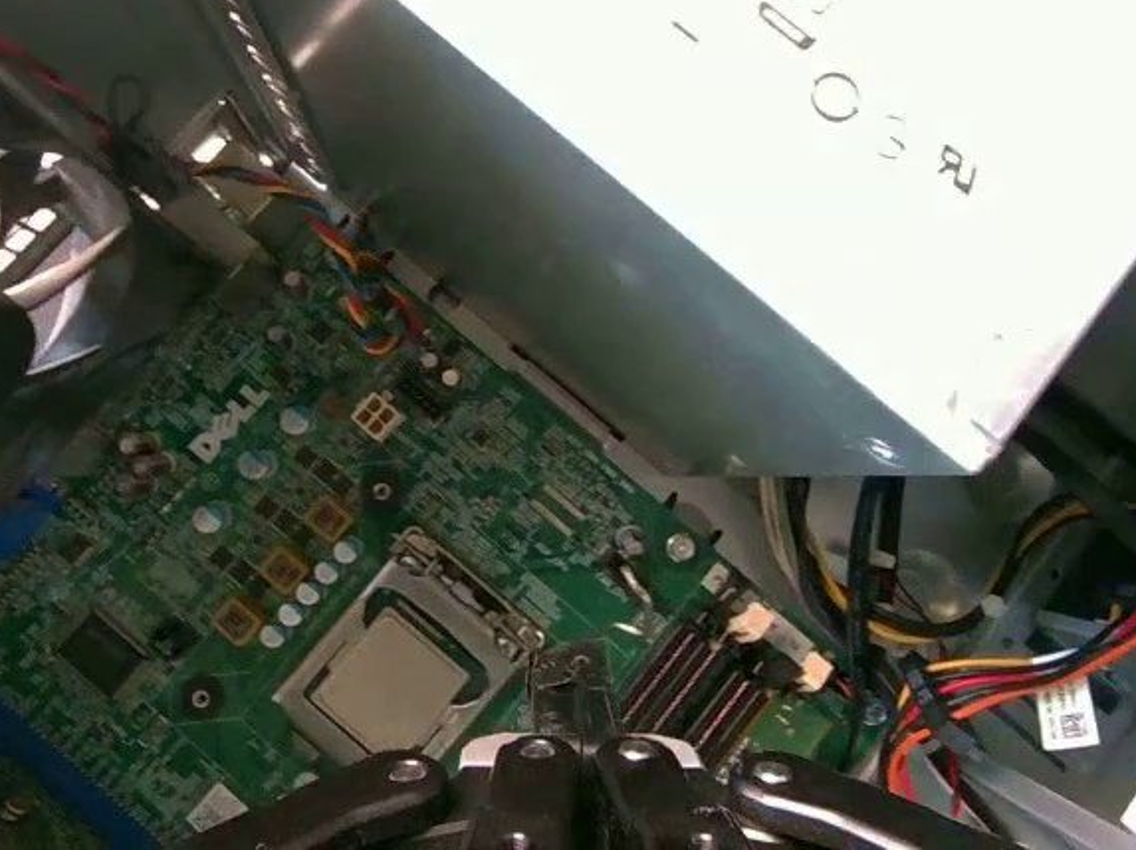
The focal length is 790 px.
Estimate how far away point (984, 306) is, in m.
0.09
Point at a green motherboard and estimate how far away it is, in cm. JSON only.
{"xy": [280, 472], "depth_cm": 22.3}
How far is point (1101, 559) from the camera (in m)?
0.23
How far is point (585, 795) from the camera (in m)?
0.10
